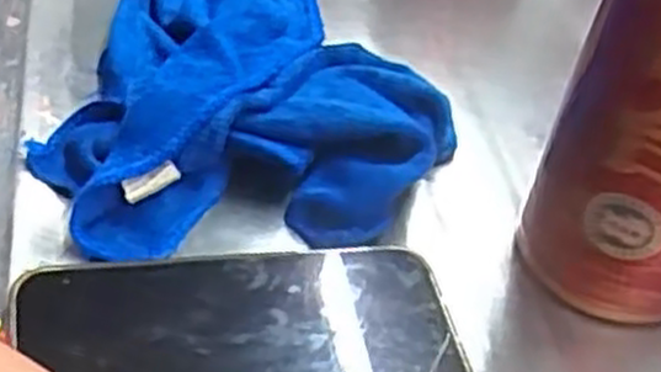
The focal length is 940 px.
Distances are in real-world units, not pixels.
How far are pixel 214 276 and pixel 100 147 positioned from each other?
0.083m

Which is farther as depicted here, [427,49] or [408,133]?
[427,49]

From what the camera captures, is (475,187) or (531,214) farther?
(475,187)

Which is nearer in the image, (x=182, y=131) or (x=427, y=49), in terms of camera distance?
(x=182, y=131)

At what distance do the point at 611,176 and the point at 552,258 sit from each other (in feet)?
0.168

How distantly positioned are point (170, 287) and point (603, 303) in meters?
0.165

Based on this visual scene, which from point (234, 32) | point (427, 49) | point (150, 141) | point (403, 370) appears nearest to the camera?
point (403, 370)

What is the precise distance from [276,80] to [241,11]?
0.047 meters

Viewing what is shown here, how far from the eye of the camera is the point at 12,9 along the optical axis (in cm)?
46.7

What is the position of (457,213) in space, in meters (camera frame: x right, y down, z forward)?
(0.054, 0.012, 0.423)

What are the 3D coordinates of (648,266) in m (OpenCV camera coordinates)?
(0.111, 0.029, 0.351)

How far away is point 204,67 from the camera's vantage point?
0.397 metres

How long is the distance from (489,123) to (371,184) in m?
0.100

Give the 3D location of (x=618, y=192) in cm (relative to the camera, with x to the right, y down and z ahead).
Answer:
(9.7, 0.3, 33.6)

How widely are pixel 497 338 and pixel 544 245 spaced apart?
0.133ft

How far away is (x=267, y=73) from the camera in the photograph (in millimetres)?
404

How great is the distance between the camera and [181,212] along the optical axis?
384 mm

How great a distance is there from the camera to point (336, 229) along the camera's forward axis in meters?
0.380

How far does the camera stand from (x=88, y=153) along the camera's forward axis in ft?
1.277

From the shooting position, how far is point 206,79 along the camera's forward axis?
0.390 meters

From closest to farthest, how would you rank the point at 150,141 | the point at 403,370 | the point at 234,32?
the point at 403,370, the point at 150,141, the point at 234,32

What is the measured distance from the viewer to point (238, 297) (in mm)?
347

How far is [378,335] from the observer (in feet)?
1.127
